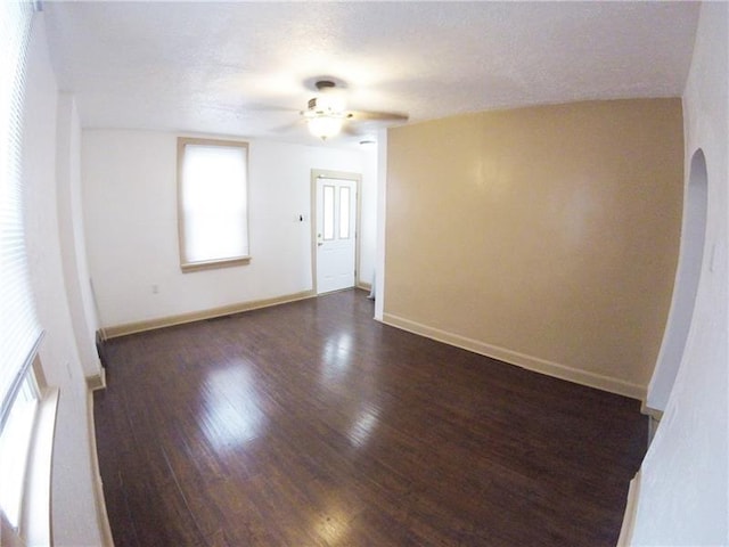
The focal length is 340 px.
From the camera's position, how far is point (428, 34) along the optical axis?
1699mm

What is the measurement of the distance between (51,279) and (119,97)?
1709mm

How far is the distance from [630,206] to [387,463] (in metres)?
2.68

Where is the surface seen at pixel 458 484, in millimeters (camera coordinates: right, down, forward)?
(541, 1216, 1962)

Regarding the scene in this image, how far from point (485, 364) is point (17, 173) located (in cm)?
362

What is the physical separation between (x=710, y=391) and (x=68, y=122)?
3.91 meters

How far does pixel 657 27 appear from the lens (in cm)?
160

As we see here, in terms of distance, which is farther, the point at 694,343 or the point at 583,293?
the point at 583,293

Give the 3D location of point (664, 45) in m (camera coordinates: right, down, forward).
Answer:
(1.55, -1.18, 1.76)

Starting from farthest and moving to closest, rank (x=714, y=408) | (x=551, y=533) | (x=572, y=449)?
1. (x=572, y=449)
2. (x=551, y=533)
3. (x=714, y=408)

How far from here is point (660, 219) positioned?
262cm

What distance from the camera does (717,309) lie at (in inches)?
42.8

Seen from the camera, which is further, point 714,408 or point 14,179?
point 14,179

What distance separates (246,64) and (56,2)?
2.88 ft

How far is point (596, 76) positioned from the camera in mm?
2238

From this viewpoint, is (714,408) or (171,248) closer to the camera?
(714,408)

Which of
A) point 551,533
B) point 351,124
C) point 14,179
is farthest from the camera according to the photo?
point 351,124

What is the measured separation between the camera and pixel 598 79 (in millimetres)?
2277

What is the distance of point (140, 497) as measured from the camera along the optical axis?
1849 millimetres

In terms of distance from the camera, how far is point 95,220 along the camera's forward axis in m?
3.84

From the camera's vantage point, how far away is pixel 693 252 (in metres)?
2.34

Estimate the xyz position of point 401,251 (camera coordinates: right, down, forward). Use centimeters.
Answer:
(47, -28, 432)

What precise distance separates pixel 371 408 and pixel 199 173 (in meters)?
3.65
